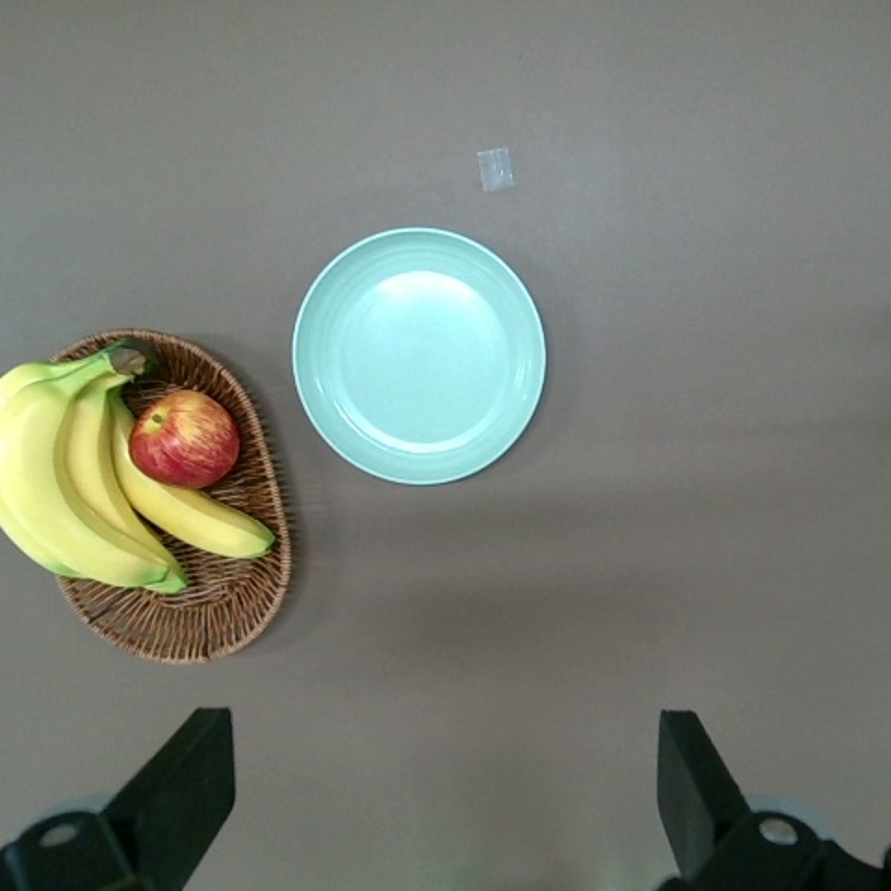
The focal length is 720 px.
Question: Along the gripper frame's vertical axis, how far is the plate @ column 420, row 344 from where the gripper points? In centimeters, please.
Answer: 11.3 centimeters up.

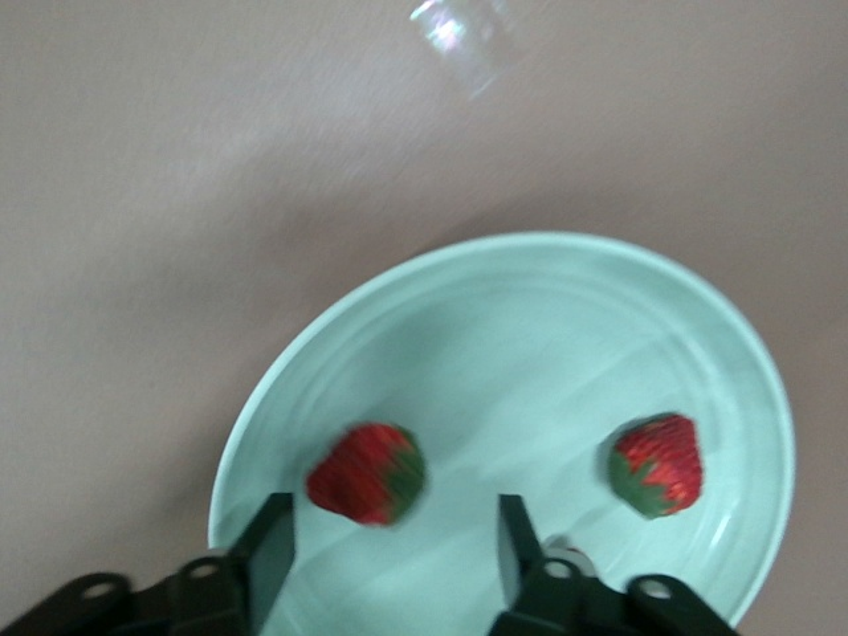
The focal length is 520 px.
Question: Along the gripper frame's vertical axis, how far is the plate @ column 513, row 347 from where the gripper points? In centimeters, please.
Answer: 5.3 centimeters up.

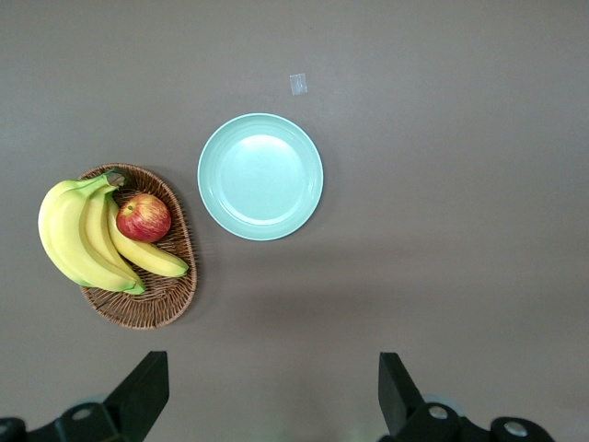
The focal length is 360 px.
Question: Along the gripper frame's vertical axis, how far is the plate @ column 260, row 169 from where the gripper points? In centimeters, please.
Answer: 11.4 centimeters up.

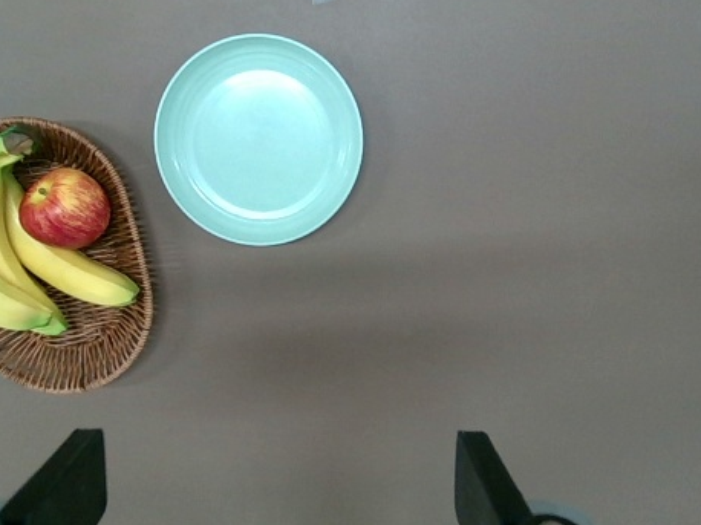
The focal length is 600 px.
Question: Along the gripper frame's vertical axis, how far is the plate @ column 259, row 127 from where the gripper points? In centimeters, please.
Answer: 11.4 centimeters up.

